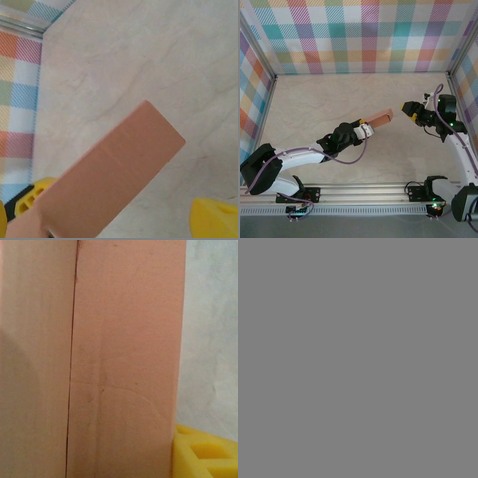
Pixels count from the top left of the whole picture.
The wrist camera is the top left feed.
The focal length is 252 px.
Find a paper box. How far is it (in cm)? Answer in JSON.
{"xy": [115, 174], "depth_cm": 15.8}
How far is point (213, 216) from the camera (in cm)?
7.5
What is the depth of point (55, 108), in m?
0.72
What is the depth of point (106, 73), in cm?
52.2
